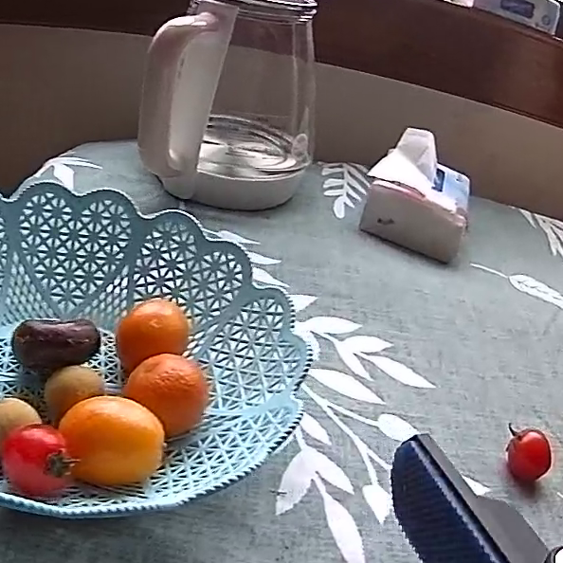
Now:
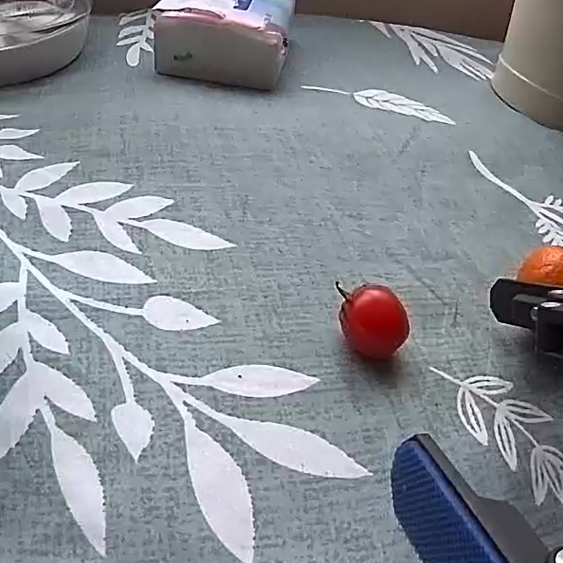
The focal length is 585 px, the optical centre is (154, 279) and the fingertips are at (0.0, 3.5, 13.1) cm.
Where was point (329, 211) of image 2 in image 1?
[495, 372]
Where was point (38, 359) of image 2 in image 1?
[308, 444]
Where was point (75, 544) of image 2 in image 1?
out of view
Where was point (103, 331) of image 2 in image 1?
[353, 432]
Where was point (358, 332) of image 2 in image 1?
[520, 461]
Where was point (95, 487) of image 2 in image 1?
[356, 538]
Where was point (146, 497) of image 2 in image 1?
[389, 548]
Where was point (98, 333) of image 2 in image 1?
[349, 433]
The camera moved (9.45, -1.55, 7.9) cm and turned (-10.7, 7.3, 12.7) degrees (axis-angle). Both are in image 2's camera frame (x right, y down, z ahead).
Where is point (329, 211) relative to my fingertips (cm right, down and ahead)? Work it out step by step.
Match in image 1: (495, 372)
Lens distortion: too large to triangulate
Depth ≈ 28.7 cm
Right of the camera ≈ 8.9 cm
Down from the camera ≈ -3.5 cm
From the fingertips = (right, down, depth) - fingertips = (8.9, -3.5, 28.7) - (0.0, 3.5, 13.1) = (8.9, -7.0, 15.6) cm
Would closing now pinch that exact spot? no
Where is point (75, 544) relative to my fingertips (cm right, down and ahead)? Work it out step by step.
Match in image 1: out of view, so can't triangulate
Depth ≈ 16.0 cm
Right of the camera ≈ -2.3 cm
Down from the camera ≈ 7.9 cm
From the fingertips = (right, down, depth) - fingertips = (-2.3, 7.9, 16.0) - (0.0, 3.5, 13.1) = (-2.3, 4.4, 2.9) cm
Would closing now pinch that exact spot? no
